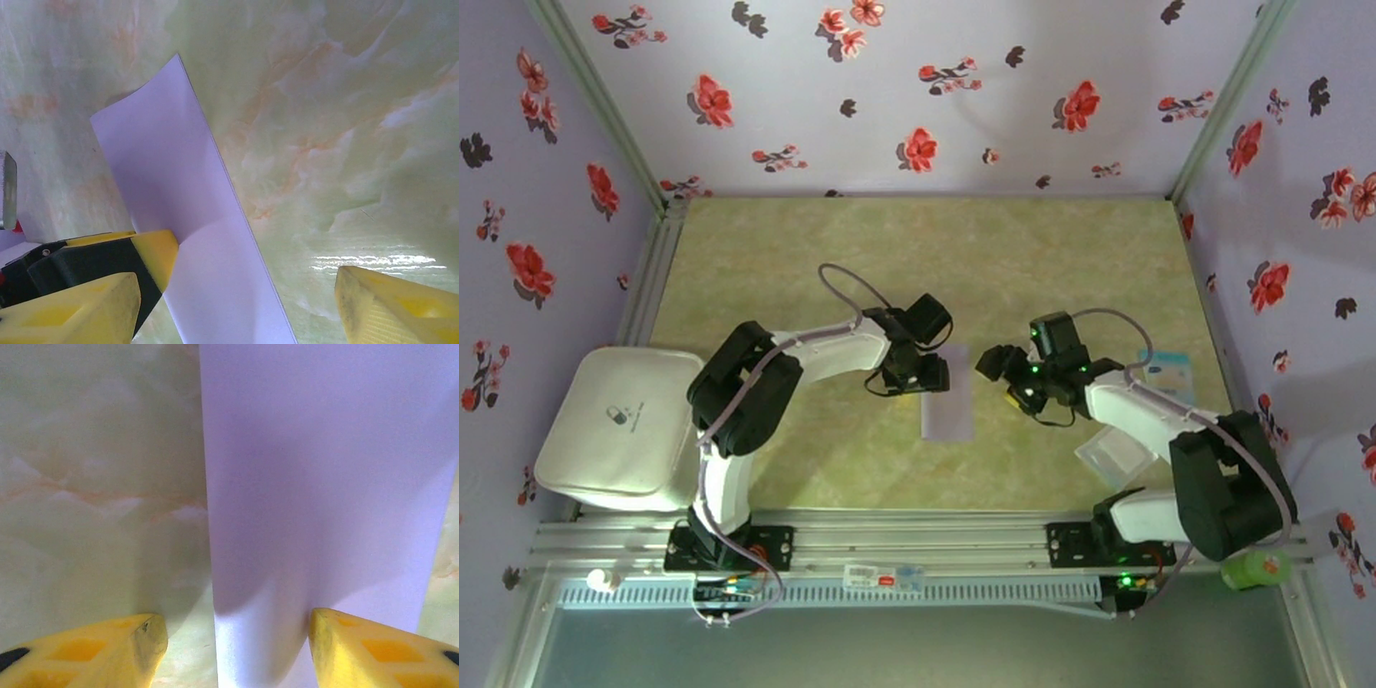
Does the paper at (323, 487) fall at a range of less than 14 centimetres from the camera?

Yes.

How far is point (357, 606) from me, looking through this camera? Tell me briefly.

10.6 centimetres or so.

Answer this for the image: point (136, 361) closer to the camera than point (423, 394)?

Yes.

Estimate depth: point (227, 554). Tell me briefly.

Around 8.5 centimetres.

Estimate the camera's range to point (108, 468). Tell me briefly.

Maybe 7.1 centimetres.

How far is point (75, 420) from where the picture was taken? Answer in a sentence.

Its depth is about 6.6 centimetres.

